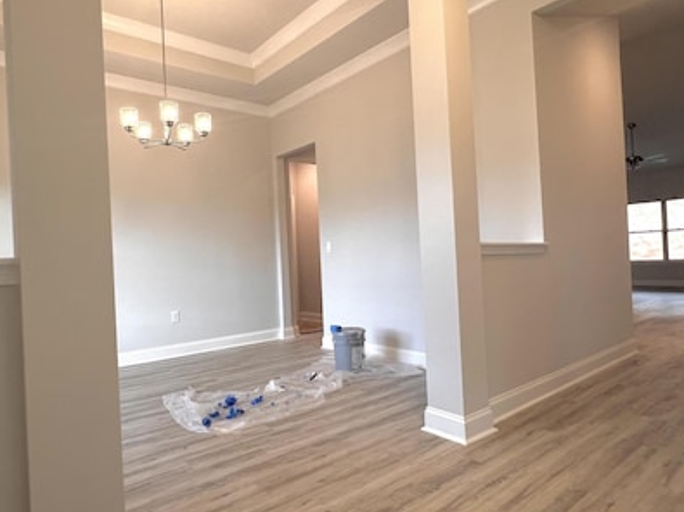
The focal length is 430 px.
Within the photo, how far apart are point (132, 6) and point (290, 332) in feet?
12.3

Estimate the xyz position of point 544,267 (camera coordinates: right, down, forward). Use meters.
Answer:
(1.35, 0.08, 3.05)

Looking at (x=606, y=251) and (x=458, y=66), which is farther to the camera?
(x=606, y=251)

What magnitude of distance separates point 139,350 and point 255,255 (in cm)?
170

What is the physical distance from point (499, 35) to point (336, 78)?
1797mm

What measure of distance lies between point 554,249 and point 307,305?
408cm

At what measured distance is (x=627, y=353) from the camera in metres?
3.85

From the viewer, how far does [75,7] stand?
116 cm

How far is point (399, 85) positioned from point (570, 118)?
4.80 feet

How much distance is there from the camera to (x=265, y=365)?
3.92 m

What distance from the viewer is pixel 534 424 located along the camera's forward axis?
2.53 m

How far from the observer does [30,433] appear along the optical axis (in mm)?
1055

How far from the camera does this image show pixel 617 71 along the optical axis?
385 centimetres

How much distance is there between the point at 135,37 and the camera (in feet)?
12.2

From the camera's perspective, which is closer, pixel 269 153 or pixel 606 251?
pixel 606 251

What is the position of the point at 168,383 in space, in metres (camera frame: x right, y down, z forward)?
(-1.44, 1.05, 3.45)

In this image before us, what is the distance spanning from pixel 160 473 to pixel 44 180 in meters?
1.55

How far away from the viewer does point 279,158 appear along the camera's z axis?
17.7ft

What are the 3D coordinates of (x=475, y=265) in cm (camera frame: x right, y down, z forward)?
(72, 5, 247)

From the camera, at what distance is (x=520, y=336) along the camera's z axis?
111 inches

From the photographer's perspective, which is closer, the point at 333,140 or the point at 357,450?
the point at 357,450

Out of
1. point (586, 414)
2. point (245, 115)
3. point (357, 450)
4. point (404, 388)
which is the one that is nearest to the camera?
point (357, 450)

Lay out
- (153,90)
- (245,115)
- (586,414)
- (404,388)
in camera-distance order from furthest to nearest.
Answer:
1. (245,115)
2. (153,90)
3. (404,388)
4. (586,414)
